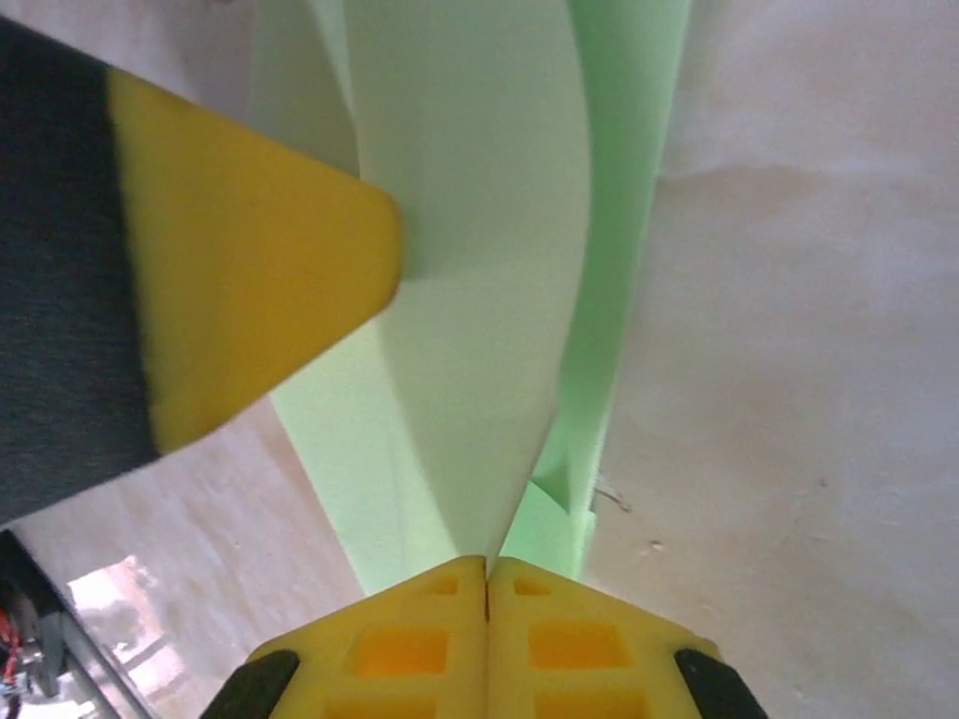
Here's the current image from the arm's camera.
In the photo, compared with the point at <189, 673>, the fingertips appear higher.
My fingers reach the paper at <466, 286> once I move 0 cm left, 4 cm up and 3 cm forward.
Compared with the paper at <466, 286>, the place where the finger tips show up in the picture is lower.
